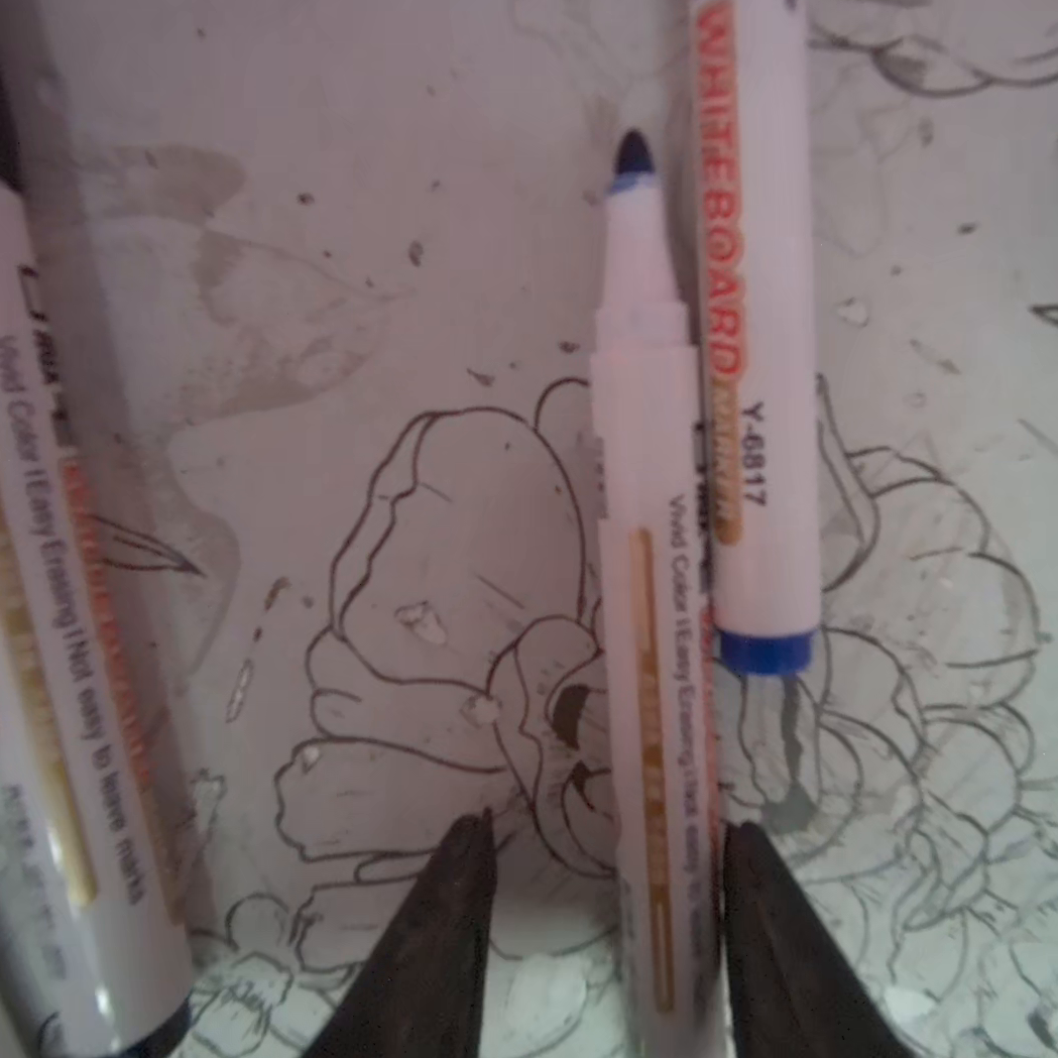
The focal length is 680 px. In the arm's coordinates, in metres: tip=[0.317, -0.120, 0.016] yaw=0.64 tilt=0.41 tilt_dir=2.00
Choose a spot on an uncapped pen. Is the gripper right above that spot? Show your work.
Uncapped pen: at (650, 616)
Where the gripper would land: (599, 866)
Offset right in the picture: about 0.006 m
Offset up in the picture: about 0.034 m
Picture right, in the arm's axes = (cos(yaw), sin(yaw)) = (cos(0.64), sin(0.64)) = (0.802, 0.597)
Picture up, in the arm's axes = (-sin(yaw), cos(yaw)) = (-0.597, 0.802)
Move = offset right * picture right + offset up * picture up = 0.006 * (0.802, 0.597) + 0.034 * (-0.597, 0.802) = (-0.015, 0.031) m
New position = tip + move = (0.317, -0.120) + (-0.015, 0.031) = (0.302, -0.089) m
Distance to move = sqrt((-0.015)^2 + 0.031^2) = 0.034 m
Lined up (within 0.02 m)? 0.034 >= 0.02, so no
